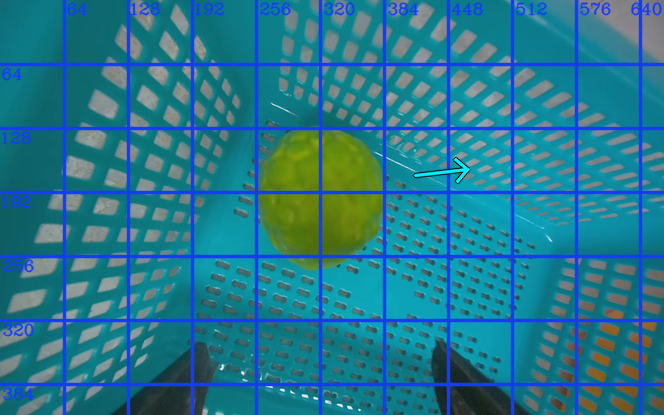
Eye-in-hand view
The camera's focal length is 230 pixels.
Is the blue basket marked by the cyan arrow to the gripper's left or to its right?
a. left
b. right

b

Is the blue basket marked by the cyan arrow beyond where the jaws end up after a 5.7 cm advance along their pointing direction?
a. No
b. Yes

b

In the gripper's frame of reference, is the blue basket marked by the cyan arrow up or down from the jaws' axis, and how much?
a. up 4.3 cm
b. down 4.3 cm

a

